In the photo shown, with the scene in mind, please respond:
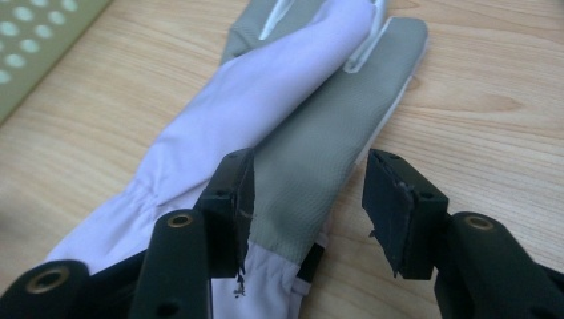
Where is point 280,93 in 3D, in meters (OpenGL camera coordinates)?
(-0.001, 0.025, -0.110)

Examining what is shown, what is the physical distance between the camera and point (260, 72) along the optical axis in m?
0.117

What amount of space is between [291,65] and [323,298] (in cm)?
10.3

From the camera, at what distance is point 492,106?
0.155 m

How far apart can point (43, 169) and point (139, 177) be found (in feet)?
0.391

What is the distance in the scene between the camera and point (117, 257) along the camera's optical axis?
105 millimetres

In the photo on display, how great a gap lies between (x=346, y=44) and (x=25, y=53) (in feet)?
0.780

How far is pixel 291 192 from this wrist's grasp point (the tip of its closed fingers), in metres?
0.013

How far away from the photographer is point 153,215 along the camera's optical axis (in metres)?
0.111

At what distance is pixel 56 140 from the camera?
0.200 metres

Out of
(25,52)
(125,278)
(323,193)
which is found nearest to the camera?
(125,278)

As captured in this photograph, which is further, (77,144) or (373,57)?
(77,144)

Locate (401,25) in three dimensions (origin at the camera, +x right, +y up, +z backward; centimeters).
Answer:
(6.8, 7.6, -16.4)

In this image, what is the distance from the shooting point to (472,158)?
14.5 centimetres

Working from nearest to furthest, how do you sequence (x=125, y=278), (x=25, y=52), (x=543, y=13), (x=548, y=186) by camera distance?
(x=125, y=278)
(x=548, y=186)
(x=543, y=13)
(x=25, y=52)

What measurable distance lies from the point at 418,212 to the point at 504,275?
0.021 metres

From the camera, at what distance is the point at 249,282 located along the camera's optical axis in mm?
91

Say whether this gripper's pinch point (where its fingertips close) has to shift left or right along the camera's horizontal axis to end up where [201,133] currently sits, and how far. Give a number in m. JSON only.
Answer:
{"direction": "left", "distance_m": 0.042}

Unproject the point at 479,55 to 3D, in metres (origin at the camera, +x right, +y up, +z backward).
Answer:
(0.117, 0.061, -0.169)

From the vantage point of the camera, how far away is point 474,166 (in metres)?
0.144

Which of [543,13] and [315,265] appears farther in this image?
[543,13]

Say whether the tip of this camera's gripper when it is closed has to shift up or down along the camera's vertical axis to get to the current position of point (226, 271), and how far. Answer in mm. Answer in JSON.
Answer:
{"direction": "down", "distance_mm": 23}

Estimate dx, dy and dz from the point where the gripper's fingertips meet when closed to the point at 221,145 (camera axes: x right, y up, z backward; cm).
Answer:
(-3.2, 1.2, 0.0)

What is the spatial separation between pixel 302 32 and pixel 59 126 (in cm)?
19.1

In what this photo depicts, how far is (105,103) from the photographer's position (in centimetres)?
20.6

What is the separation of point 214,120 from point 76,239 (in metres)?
0.070

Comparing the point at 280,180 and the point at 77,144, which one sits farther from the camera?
the point at 77,144
